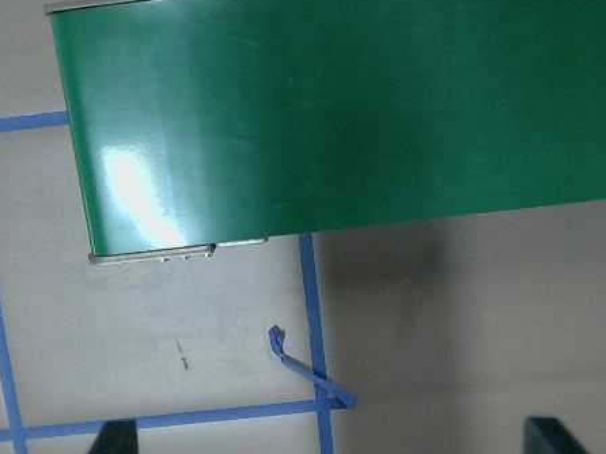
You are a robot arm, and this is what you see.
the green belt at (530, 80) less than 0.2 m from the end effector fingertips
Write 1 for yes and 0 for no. 0
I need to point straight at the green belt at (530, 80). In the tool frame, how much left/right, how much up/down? right by 0.133 m / up by 0.105 m
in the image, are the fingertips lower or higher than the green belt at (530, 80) lower
